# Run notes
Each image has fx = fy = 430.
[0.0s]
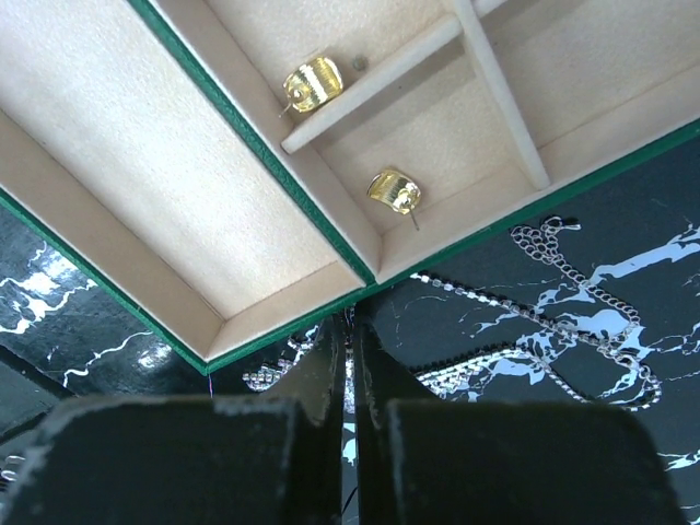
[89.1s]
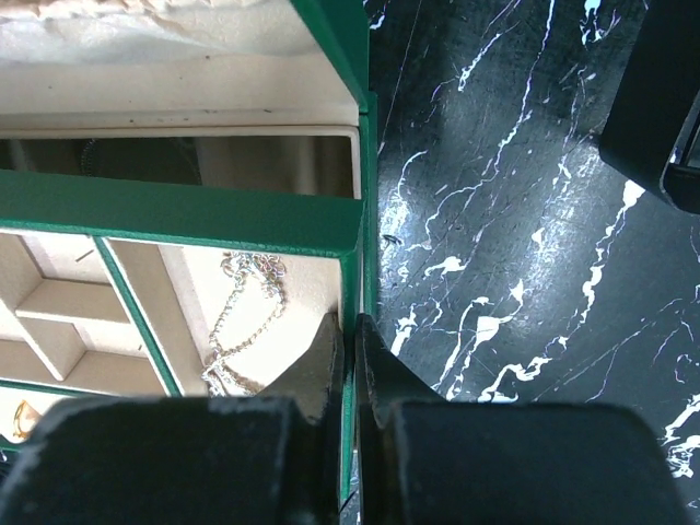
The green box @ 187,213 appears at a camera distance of 11.7 centimeters.
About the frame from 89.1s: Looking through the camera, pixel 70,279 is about 16.8 centimeters away.
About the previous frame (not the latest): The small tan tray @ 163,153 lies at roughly 11.7 centimeters from the camera.
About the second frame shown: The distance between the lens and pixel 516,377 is 26.9 centimeters.
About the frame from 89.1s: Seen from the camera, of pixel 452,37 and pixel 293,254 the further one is pixel 452,37.
